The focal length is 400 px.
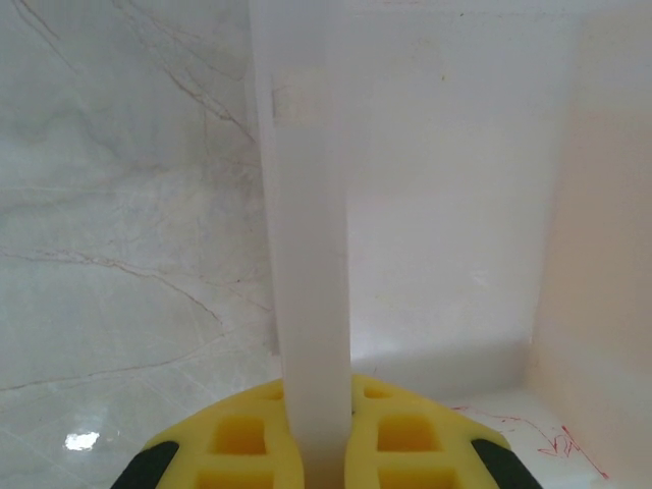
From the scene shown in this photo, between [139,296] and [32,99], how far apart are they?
68 millimetres

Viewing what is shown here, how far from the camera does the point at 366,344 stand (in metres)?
0.156

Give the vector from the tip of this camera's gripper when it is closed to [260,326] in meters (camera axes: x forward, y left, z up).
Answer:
(0.055, 0.023, 0.005)

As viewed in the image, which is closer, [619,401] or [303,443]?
[303,443]

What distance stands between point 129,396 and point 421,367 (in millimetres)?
112

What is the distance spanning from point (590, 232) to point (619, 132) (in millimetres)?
36

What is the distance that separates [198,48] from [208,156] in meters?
0.033

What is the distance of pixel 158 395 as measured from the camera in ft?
0.478

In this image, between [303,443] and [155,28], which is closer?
[303,443]

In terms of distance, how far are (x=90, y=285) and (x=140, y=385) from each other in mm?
40

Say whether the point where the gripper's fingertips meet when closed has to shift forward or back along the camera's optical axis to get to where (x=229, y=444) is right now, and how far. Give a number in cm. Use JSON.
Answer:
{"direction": "back", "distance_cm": 2.7}

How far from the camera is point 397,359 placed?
16.0 centimetres

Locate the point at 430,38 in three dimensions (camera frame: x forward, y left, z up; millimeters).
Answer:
(133, -37, 70)

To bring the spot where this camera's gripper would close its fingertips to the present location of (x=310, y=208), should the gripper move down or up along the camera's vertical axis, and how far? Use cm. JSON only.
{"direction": "up", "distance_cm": 4.1}

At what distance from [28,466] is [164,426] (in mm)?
48

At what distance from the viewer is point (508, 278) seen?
0.526ft

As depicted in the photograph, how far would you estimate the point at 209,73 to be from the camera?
12.6cm

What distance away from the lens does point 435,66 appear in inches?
5.35

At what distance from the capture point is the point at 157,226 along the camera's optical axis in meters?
0.133

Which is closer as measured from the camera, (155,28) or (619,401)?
(155,28)

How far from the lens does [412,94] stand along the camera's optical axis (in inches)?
5.38

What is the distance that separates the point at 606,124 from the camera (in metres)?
0.139

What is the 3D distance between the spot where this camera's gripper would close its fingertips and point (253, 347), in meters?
0.062

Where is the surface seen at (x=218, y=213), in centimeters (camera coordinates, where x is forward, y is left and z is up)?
(13.6, 3.4, 1.1)

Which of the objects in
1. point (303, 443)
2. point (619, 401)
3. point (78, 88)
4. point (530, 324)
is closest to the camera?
point (303, 443)

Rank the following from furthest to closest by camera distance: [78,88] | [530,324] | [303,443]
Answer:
[530,324] > [78,88] > [303,443]

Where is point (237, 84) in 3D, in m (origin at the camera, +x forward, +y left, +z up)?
(0.128, 0.026, 0.052)
